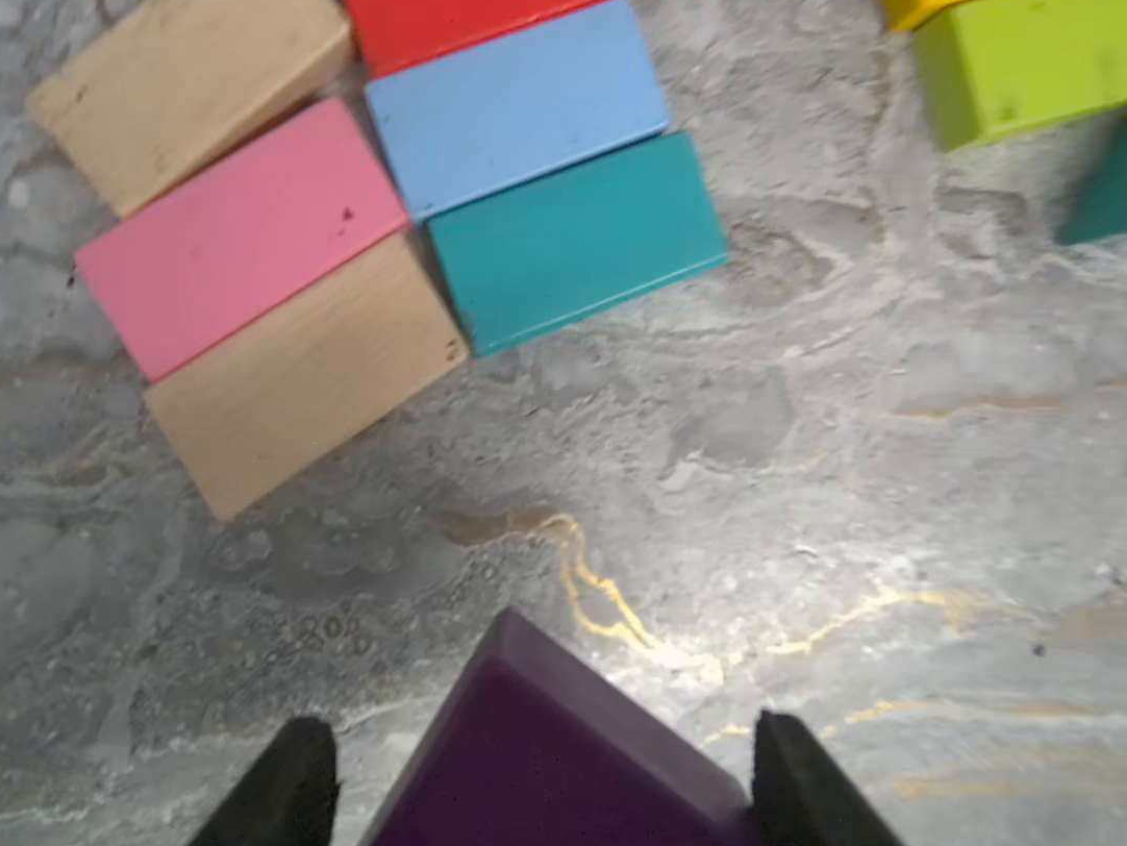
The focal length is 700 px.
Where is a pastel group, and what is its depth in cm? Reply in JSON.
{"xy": [258, 277], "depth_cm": 14.3}
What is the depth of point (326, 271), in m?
0.146
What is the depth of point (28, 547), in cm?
14.8
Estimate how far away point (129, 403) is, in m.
0.152
